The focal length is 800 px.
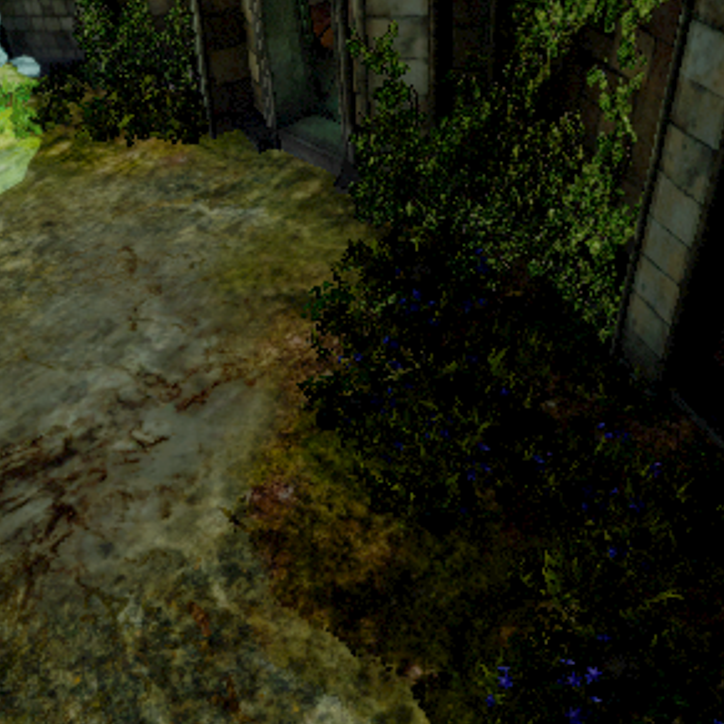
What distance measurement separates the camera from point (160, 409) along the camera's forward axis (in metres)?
8.19

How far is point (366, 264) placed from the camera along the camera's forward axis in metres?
8.79

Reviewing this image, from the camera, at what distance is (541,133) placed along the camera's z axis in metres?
9.01

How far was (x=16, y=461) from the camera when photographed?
7.84 m

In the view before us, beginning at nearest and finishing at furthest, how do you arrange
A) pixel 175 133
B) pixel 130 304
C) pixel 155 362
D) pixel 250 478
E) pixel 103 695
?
pixel 103 695 → pixel 250 478 → pixel 155 362 → pixel 130 304 → pixel 175 133

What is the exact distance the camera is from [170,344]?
29.4ft

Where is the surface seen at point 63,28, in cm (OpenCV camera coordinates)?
(-617, -689, 1560)

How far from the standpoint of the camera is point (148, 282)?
32.6ft

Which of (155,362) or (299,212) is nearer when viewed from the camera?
(155,362)

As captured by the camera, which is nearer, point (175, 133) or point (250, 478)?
point (250, 478)

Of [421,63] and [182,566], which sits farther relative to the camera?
[421,63]

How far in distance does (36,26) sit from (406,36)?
10731mm

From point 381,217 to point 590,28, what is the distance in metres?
3.06

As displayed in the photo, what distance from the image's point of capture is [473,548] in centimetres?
665

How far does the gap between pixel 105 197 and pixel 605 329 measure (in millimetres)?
7492

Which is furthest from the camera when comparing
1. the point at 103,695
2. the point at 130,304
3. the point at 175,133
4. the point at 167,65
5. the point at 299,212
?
the point at 167,65

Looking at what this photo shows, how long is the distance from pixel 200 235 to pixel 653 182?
5.92 metres

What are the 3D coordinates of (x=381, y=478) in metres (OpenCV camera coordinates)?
(0.12, 1.04, 7.25)

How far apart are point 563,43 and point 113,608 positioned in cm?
675

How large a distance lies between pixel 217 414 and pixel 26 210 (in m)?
6.16

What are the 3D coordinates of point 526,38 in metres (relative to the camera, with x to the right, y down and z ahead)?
(1.59, -3.33, 8.78)

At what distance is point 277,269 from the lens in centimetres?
980

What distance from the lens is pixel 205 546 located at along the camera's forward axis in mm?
6859
